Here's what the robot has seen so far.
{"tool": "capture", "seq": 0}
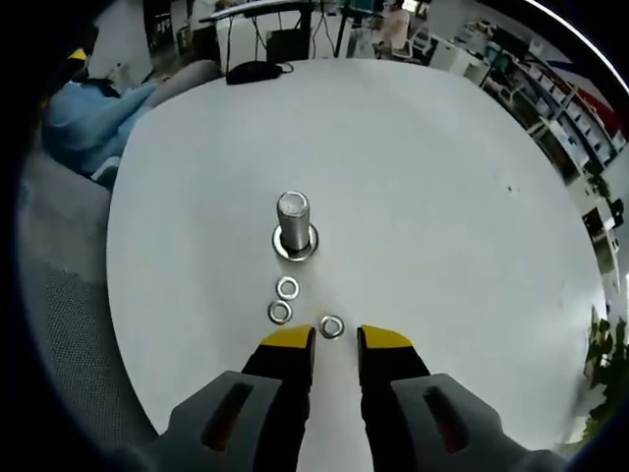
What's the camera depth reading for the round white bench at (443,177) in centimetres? 23.0
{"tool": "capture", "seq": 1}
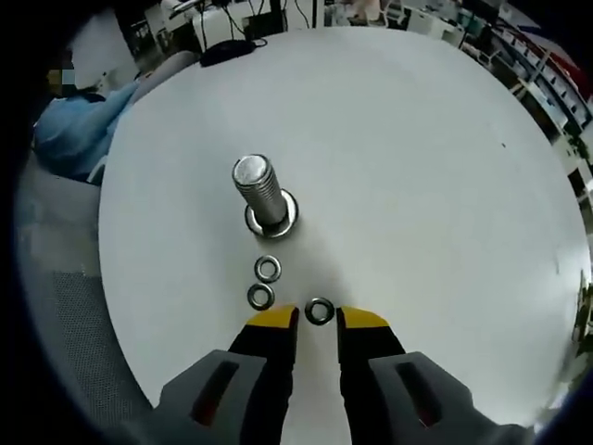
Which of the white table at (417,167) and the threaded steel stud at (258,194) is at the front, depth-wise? threaded steel stud
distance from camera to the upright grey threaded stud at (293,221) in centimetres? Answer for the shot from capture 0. 11.6
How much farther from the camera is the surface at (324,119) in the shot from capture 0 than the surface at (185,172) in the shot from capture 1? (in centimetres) 9.2
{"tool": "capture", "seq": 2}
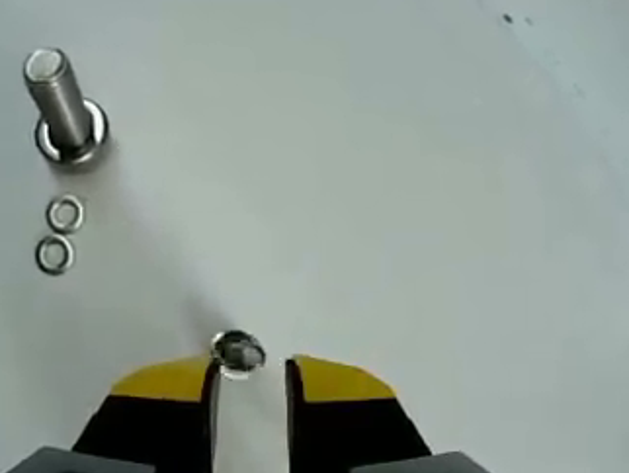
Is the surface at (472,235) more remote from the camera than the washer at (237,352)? Yes.
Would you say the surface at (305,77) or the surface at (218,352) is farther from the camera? surface at (305,77)
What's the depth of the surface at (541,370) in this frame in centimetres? 22.2
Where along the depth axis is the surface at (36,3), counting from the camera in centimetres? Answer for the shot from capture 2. 18.3
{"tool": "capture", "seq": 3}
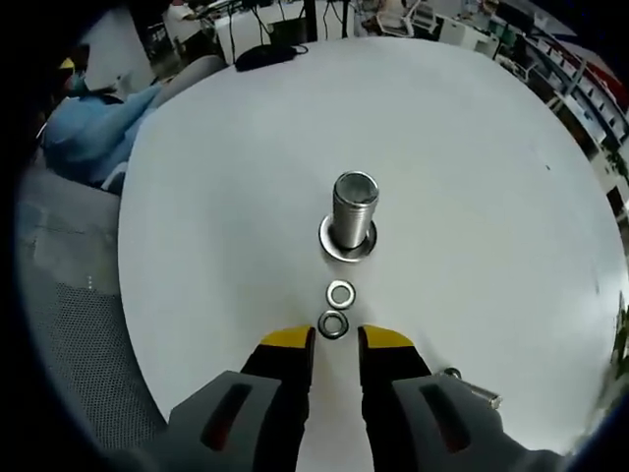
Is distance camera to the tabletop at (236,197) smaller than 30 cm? Yes.
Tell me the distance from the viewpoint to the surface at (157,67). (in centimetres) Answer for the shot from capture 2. 19.7
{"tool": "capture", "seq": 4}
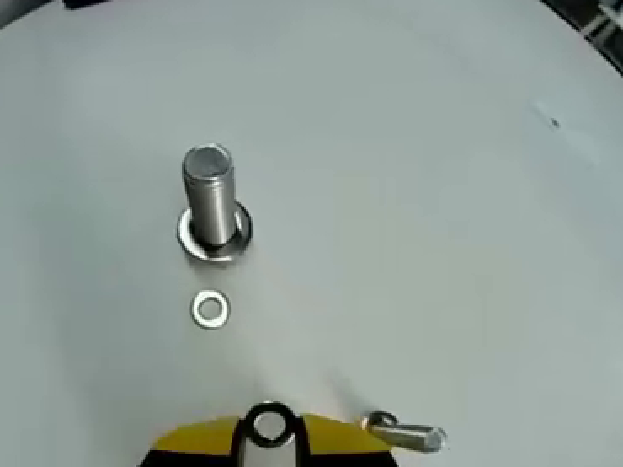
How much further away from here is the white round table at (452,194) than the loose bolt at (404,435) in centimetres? 11.2
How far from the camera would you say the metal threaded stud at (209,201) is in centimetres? 13.0
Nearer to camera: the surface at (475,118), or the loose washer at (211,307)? loose washer at (211,307)
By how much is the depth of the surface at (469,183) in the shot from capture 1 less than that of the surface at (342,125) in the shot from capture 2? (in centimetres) 6.8
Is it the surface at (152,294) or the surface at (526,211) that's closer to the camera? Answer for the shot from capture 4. surface at (152,294)
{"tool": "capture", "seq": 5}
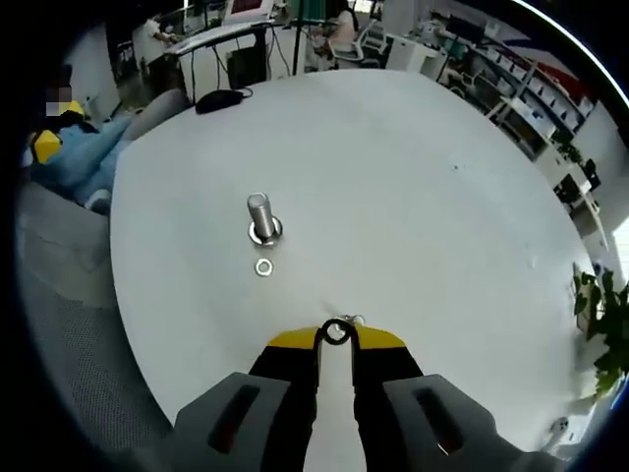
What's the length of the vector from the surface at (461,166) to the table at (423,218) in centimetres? 19.5
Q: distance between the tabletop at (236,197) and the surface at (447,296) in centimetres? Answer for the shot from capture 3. 17.7
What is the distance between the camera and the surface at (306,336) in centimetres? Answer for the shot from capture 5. 9.0
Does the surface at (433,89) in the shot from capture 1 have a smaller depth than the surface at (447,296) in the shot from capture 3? No.
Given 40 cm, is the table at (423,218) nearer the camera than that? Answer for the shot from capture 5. Yes.
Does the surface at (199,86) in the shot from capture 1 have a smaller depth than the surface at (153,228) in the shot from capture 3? No.
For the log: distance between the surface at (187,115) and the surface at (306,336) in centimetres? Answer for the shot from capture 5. 50.6
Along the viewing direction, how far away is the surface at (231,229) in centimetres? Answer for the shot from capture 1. 13.8
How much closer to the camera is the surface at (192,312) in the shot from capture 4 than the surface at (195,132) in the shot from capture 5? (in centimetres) 14.0
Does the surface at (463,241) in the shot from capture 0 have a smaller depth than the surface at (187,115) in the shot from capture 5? Yes.
